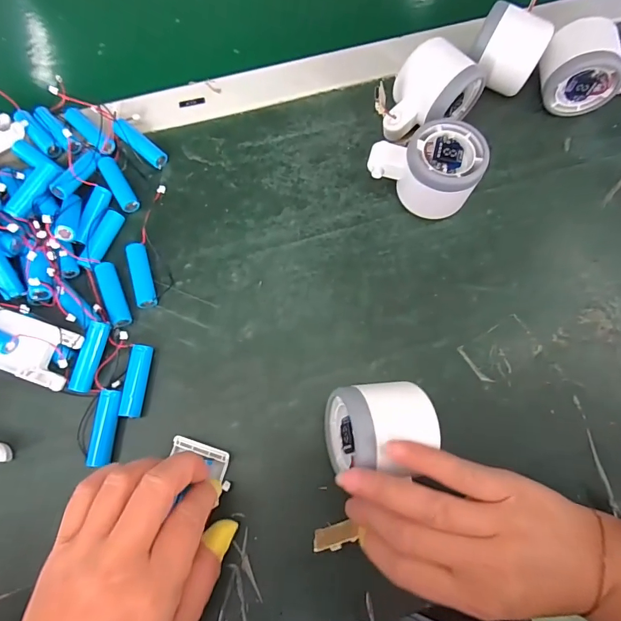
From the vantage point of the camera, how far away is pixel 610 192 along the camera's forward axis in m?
0.353

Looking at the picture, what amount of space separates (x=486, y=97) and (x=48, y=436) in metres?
0.455

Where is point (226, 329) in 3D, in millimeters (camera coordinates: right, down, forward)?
(-64, 14, 311)

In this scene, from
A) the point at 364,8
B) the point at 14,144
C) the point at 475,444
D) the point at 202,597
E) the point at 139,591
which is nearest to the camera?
the point at 139,591

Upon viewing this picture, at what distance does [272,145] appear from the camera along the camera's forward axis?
1.188 feet

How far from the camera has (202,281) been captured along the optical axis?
0.322 metres

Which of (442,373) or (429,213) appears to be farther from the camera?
(429,213)

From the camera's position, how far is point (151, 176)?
1.140 feet

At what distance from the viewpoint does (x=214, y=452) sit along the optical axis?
276 mm

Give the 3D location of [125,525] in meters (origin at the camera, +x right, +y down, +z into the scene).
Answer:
(-0.092, 0.107, 0.203)

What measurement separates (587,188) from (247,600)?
1.355 feet

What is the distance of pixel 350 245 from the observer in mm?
333

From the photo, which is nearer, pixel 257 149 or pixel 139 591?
pixel 139 591

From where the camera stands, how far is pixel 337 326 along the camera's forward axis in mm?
312

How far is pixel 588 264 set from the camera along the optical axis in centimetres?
33.0

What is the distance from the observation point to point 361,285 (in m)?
0.323

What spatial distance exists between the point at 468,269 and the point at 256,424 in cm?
20.5

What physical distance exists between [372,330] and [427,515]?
142 millimetres

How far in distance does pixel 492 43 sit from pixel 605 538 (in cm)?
36.6

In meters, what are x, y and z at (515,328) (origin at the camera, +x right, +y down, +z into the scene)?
(0.157, 0.014, 0.313)

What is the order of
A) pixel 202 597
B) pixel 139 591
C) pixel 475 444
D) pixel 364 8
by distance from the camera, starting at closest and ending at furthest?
pixel 139 591, pixel 202 597, pixel 475 444, pixel 364 8

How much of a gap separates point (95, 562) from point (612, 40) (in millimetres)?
513

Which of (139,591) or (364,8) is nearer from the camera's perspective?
(139,591)
